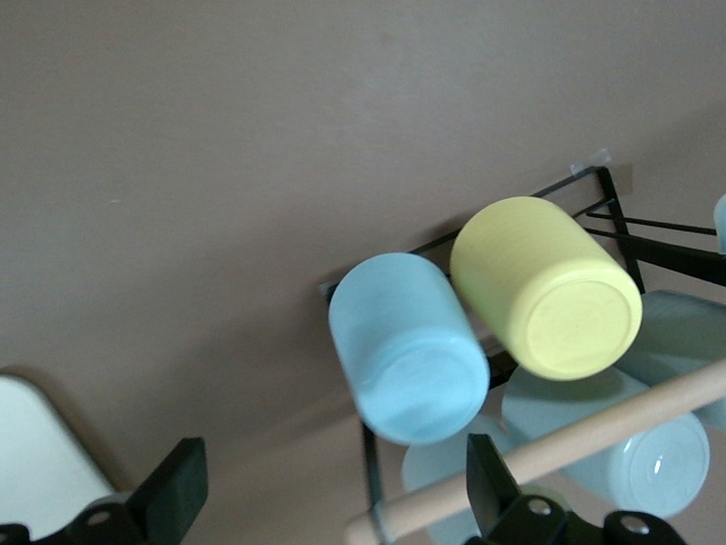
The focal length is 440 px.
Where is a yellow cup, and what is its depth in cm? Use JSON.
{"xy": [558, 301], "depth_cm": 18.0}
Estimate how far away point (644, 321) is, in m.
0.261
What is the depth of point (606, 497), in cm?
21.3
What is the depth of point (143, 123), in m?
0.301
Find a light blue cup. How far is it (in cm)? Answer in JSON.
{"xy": [414, 363], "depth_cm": 18.6}
